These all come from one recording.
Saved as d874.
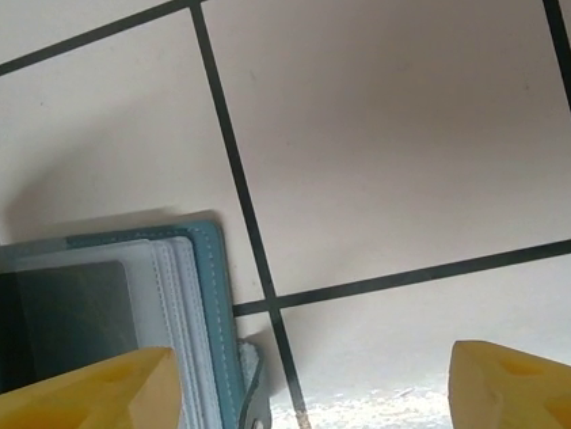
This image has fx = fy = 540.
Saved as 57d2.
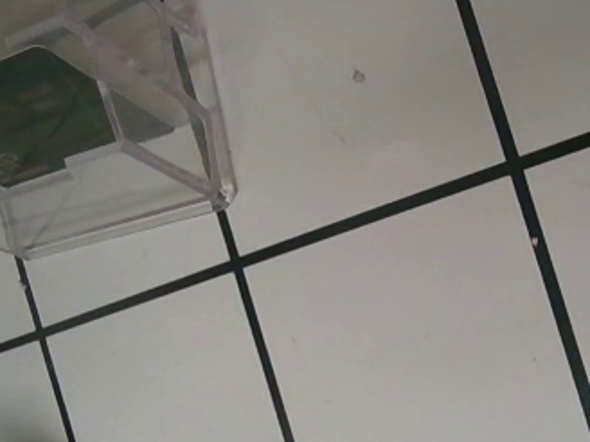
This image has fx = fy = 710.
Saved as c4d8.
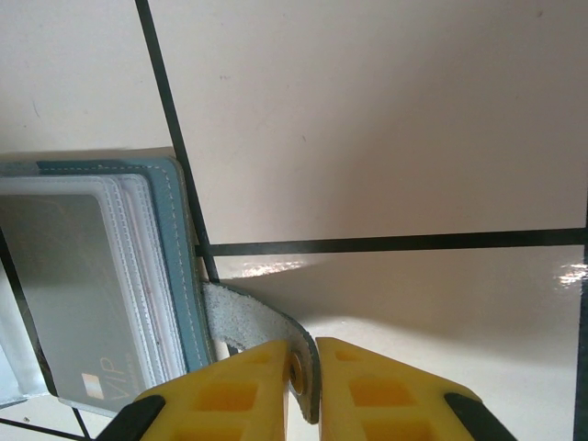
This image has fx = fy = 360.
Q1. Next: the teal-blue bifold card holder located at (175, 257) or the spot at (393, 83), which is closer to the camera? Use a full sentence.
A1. Between the teal-blue bifold card holder located at (175, 257) and the spot at (393, 83), the one closer to the camera is the spot at (393, 83).

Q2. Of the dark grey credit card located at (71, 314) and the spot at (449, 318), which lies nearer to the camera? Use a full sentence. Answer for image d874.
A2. Comparing the dark grey credit card located at (71, 314) and the spot at (449, 318), the smaller distance from the camera belongs to the spot at (449, 318).

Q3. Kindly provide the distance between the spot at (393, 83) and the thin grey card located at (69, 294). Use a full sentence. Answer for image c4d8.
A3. The spot at (393, 83) and the thin grey card located at (69, 294) are 127 millimetres apart.

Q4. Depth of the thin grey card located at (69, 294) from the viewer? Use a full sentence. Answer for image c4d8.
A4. Relative to the camera, the thin grey card located at (69, 294) sits at a depth of 130 millimetres.

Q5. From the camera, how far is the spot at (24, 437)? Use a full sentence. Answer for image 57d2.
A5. The spot at (24, 437) has a depth from the camera of 303 millimetres.

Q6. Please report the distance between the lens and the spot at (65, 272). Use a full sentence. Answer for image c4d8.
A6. The spot at (65, 272) has a depth from the camera of 126 millimetres.

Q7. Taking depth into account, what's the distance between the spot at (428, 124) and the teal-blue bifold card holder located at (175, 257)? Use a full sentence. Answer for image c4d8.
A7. The real-world distance between the spot at (428, 124) and the teal-blue bifold card holder located at (175, 257) is approximately 81 millimetres.

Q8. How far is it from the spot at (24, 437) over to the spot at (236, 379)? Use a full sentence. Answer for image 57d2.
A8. A straight line from the spot at (24, 437) to the spot at (236, 379) would be 112 millimetres long.

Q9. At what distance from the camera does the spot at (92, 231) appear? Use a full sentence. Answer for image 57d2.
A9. The estimated depth of the spot at (92, 231) from the camera is 278 millimetres.

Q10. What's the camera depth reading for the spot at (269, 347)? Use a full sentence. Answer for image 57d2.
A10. The estimated depth of the spot at (269, 347) from the camera is 240 millimetres.

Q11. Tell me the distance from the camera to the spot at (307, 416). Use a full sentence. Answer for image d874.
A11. The camera sees the spot at (307, 416) at a depth of 177 millimetres.

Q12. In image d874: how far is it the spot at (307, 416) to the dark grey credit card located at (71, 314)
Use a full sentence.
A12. A string stretched from the spot at (307, 416) to the dark grey credit card located at (71, 314) would measure 88 millimetres.

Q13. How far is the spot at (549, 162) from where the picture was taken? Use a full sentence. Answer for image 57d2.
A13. The spot at (549, 162) has a depth from the camera of 190 millimetres.

